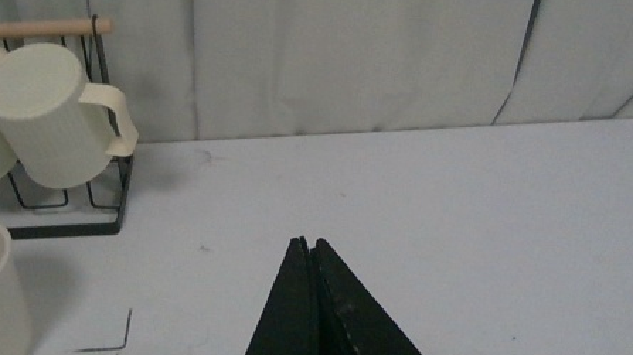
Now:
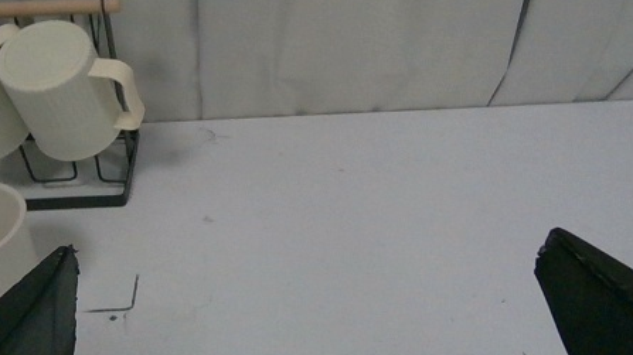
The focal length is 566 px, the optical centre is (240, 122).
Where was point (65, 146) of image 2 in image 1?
[55, 173]
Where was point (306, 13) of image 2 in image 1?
[306, 31]
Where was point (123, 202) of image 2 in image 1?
[116, 230]
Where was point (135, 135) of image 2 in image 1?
[128, 158]
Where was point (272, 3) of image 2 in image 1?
[270, 22]
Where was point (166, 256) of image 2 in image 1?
[160, 289]
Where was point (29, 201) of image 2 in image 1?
[17, 231]
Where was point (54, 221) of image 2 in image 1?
[44, 250]
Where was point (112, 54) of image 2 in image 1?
[104, 76]
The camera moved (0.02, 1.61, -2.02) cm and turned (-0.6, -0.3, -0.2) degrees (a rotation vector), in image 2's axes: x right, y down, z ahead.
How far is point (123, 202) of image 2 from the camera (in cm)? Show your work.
Match in image 1: (116, 230)
Lens distortion: small
Without the rotation = (116, 230) rotated by (0.6, 0.3, 0.2) degrees = (119, 223)
Parallax in y = 223 − 202 = 21 px
Pixels from centre = 223 − 122 = 101 px
Depth = (focal length × move down − pixels from centre × move ahead) ÷ parallax = (566 × 1.61 − 101 × (-2.02)) ÷ 21 = (911.26 − (-204.02)) ÷ 21 = 1115.28 ÷ 21 = 53.1 cm
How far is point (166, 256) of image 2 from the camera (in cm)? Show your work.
Match in image 1: (160, 289)
Lens distortion: small
Without the rotation = (160, 289) rotated by (0.6, 0.3, 0.2) degrees = (163, 282)
Parallax in y = 282 − 256 = 26 px
Pixels from centre = 282 − 122 = 160 px
Depth = (focal length × move down − pixels from centre × move ahead) ÷ parallax = (566 × 1.61 − 160 × (-2.02)) ÷ 26 = (911.26 − (-323.2)) ÷ 26 = 1234.46 ÷ 26 = 47.5 cm
